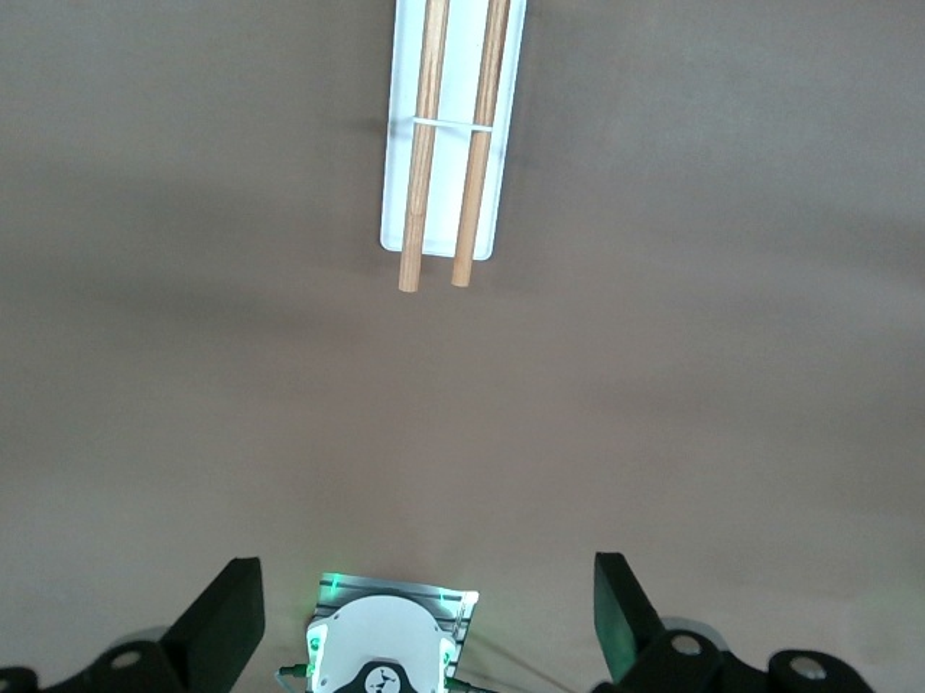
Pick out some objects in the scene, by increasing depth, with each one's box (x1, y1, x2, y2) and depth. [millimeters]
1. wooden dowel: [451, 0, 510, 287], 382 mm
2. wooden dowel: [399, 0, 449, 292], 382 mm
3. white plastic tray: [380, 0, 526, 260], 485 mm

